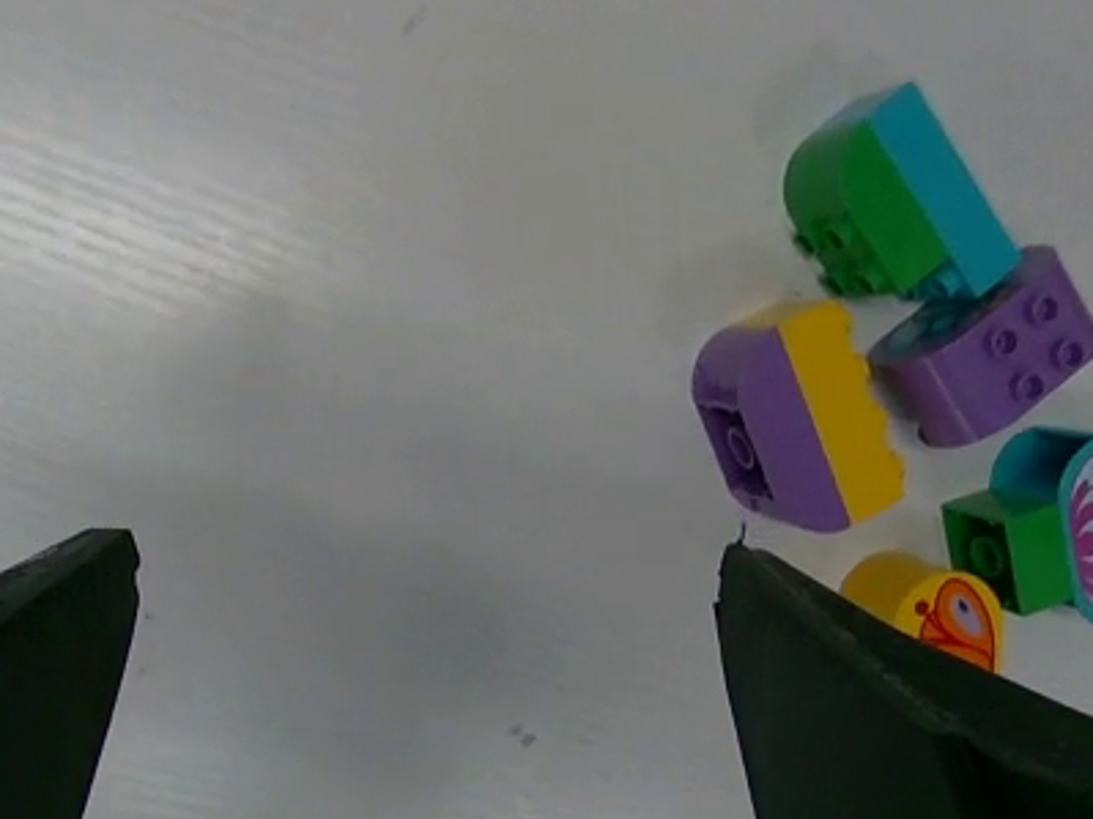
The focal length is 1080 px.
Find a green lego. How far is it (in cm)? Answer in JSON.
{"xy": [1006, 540], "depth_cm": 32.3}
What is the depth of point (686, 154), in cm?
32.0
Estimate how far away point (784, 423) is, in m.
0.302
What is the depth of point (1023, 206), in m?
0.345
